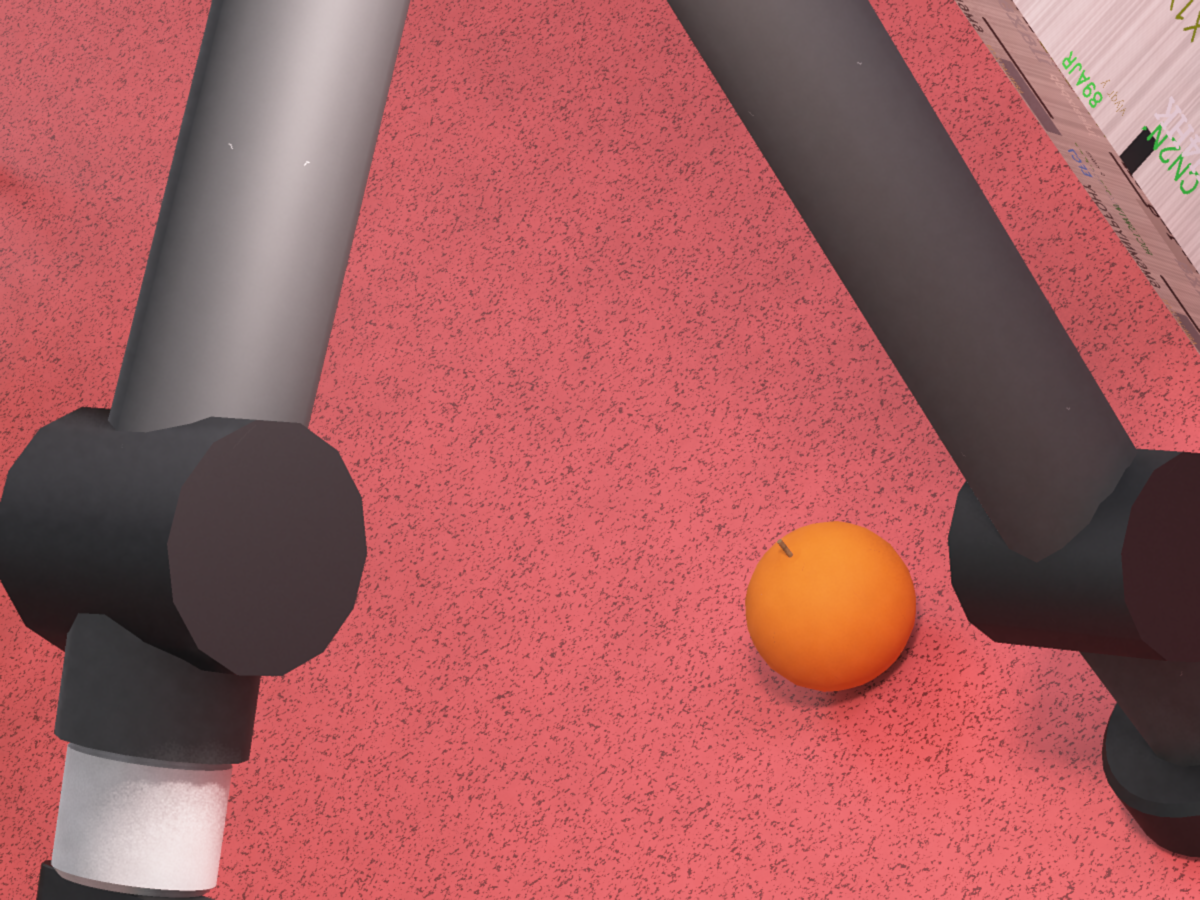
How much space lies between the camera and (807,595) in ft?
7.368

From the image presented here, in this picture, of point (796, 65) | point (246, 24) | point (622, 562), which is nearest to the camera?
point (246, 24)

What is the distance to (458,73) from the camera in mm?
2859

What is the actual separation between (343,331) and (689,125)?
221mm

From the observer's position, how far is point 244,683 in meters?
1.670

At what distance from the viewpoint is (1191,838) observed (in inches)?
81.76

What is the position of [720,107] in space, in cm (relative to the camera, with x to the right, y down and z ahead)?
(6.4, -18.2, 268.5)

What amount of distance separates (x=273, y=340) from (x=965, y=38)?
993 millimetres

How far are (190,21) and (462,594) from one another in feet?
2.240

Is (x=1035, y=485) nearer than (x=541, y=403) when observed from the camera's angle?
Yes

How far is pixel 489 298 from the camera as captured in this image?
2681 mm

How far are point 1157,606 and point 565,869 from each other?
41.9 centimetres

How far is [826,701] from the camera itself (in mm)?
2295

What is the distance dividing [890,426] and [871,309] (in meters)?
0.468

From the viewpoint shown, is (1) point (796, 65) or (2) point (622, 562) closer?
(1) point (796, 65)

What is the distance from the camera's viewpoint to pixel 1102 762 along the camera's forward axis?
6.943 feet

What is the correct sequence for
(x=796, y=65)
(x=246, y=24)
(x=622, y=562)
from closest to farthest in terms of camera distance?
(x=246, y=24) < (x=796, y=65) < (x=622, y=562)

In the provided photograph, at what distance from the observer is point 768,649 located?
2263 mm

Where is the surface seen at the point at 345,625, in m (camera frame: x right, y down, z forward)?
(-0.128, 0.088, 2.547)

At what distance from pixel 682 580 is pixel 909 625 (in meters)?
0.181

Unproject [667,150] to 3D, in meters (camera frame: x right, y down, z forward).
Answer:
(0.036, -0.159, 2.684)

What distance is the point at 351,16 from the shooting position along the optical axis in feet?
5.560
